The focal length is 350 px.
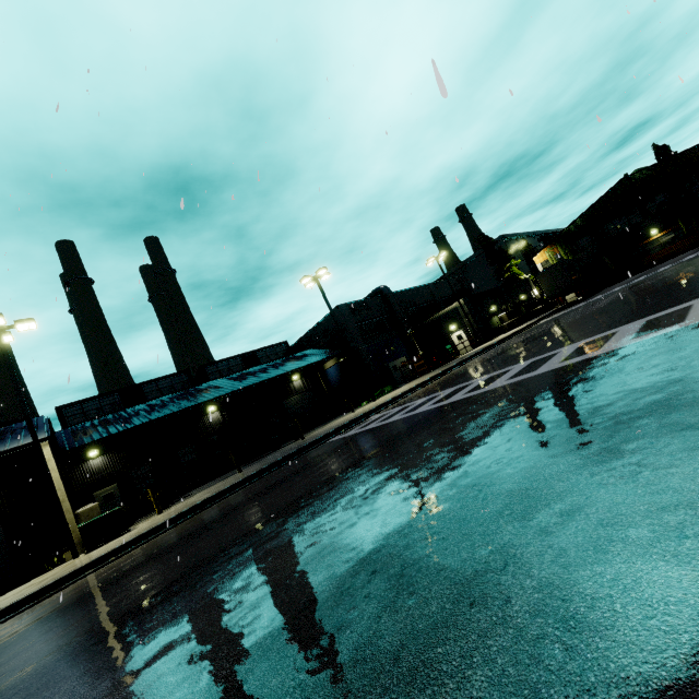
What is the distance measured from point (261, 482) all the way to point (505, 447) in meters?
9.80

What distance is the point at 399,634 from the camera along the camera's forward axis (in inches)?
80.3

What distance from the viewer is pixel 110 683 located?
3074 millimetres

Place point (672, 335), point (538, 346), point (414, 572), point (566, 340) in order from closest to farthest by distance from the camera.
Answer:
point (414, 572), point (672, 335), point (566, 340), point (538, 346)

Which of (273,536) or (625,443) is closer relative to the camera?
(625,443)

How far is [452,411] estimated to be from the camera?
27.2 feet

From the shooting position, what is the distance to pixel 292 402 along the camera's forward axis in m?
37.8

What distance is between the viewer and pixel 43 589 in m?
9.34

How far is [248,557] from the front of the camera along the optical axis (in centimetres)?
470

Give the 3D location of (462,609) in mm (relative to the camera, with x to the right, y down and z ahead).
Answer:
(644, 1485, 1992)

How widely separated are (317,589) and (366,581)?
529 millimetres

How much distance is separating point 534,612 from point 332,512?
138 inches

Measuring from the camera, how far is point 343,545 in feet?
11.9

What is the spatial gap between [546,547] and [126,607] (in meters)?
5.87

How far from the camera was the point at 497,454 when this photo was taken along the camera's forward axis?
162 inches

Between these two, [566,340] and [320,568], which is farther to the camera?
[566,340]

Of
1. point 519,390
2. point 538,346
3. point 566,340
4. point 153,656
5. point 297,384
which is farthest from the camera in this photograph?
point 297,384

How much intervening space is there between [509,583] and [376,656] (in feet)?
2.82

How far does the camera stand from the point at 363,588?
269 centimetres

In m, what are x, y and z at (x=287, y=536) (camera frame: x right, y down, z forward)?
(-0.84, 2.56, 4.79)

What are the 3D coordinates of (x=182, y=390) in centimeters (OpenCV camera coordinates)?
(-1653, 406, 3469)

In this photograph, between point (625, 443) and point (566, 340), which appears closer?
point (625, 443)

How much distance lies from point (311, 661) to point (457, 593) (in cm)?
99
